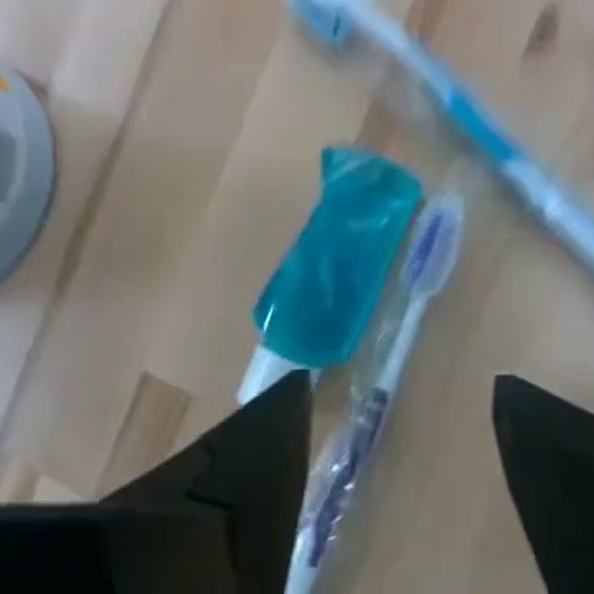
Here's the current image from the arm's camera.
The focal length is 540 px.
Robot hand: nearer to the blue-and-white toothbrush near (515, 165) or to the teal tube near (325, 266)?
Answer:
the teal tube
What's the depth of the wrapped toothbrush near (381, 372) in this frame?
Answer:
177 mm
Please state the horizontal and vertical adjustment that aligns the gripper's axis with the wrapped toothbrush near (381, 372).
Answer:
1 mm left, then 27 mm down
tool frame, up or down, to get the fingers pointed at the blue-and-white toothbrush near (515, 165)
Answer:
up
